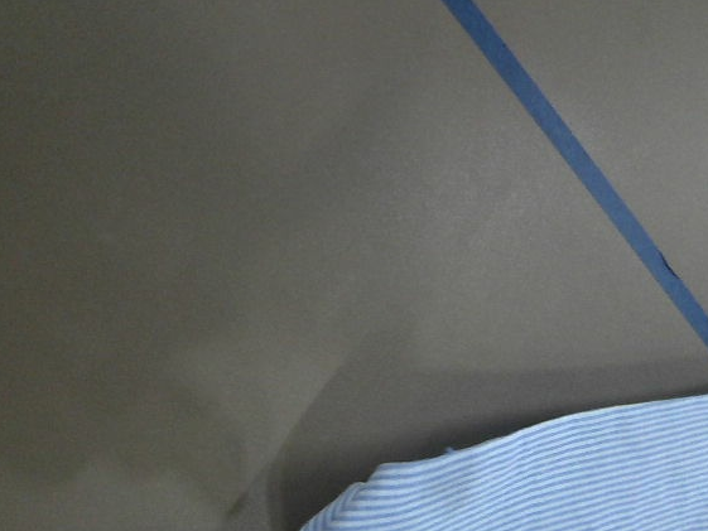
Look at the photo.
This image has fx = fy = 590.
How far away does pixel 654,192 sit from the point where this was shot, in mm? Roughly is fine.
251
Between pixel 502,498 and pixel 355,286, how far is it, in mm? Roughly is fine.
95
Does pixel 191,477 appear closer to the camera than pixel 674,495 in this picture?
Yes.
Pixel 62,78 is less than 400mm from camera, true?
Yes.
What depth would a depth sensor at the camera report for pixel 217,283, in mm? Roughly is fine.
189
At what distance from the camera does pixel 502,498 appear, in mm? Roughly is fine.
214
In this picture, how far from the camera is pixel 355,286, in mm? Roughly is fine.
205
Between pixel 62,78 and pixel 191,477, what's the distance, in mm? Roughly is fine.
127
